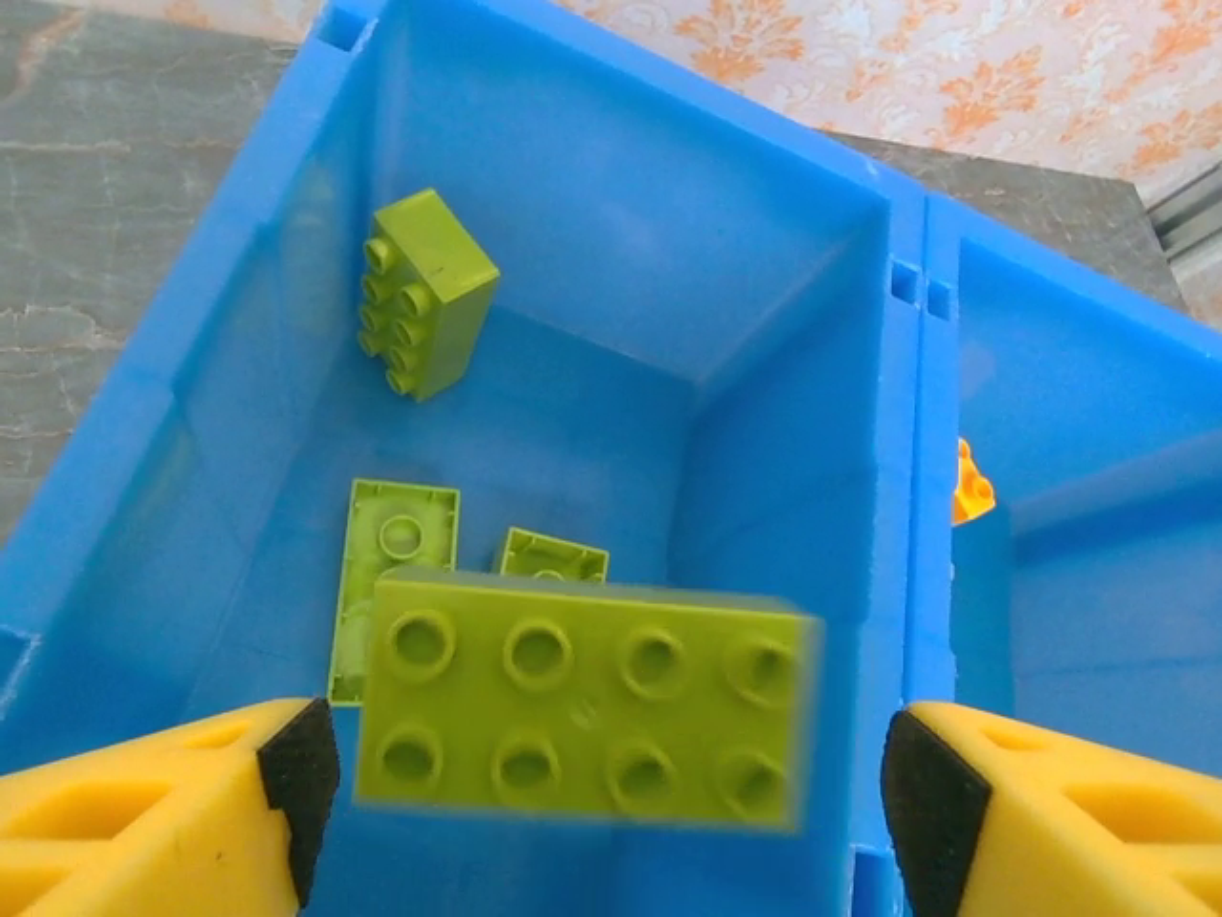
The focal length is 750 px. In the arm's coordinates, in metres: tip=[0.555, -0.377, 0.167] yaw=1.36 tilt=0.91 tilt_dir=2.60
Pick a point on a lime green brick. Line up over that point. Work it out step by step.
Lime green brick: pixel (583, 703)
Going straight down, the gripper lands at: (611, 738)
Gap right in the image ~ -0.005 m
Gap up in the image ~ 0.004 m
Image right, in the arm's axes = (cos(yaw), sin(yaw)) = (cos(1.36), sin(1.36)) = (0.209, 0.978)
Image up, in the arm's axes = (-sin(yaw), cos(yaw)) = (-0.978, 0.209)
Move = gap right * image right + gap up * image up = -0.005 * (0.209, 0.978) + 0.004 * (-0.978, 0.209) = (-0.005, -0.004) m
Target = tip + move = (0.555, -0.377) + (-0.005, -0.004) = (0.550, -0.381) m
Distance to move = sqrt((-0.005)**2 + (-0.004)**2) = 0.006 m
Already lined up (within 0.02 m)? 0.006 < 0.02, so yes
